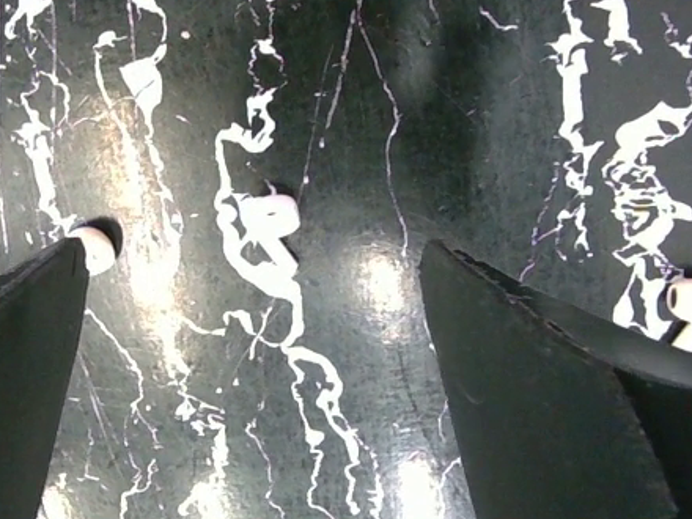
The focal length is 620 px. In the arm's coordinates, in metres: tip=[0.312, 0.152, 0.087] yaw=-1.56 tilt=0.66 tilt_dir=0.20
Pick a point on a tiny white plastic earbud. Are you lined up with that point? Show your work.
Tiny white plastic earbud: at (98, 244)
Going straight down, the gripper lands at: (282, 179)
Gap right in the image ≈ -0.068 m
Gap up in the image ≈ -0.024 m
Image right, in the arm's axes = (cos(yaw), sin(yaw)) = (cos(-1.56), sin(-1.56)) = (0.011, -1.000)
Image up, in the arm's axes = (-sin(yaw), cos(yaw)) = (1.000, 0.011)
Move = gap right * image right + gap up * image up = -0.068 * (0.011, -1.000) + (-0.024) * (1.000, 0.011) = (-0.025, 0.068) m
Target = tip + move = (0.312, 0.152) + (-0.025, 0.068) = (0.287, 0.220) m
Distance to move = sqrt((-0.025)^2 + 0.068^2) = 0.072 m
Lined up (within 0.02 m)? 0.072 >= 0.02, so no
